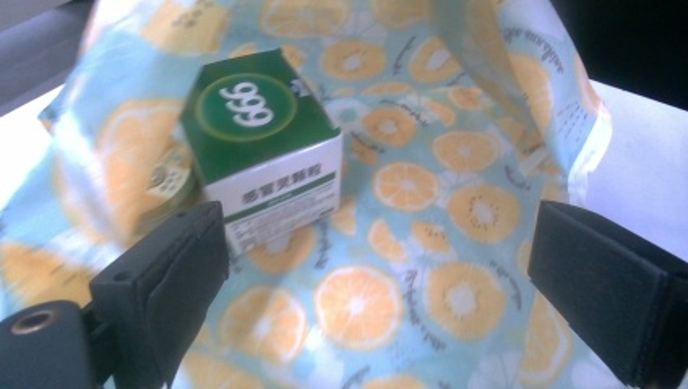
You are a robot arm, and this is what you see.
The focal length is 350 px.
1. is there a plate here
no
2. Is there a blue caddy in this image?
no
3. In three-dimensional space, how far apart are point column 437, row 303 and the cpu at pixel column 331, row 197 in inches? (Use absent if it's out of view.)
absent
4. Point column 437, row 187 is how far from point column 615, row 206 in inches?
5.3
5. Which is closest to the camera between the green-and-white carton and point column 313, row 205? (Use absent if it's out of view.)
green-and-white carton
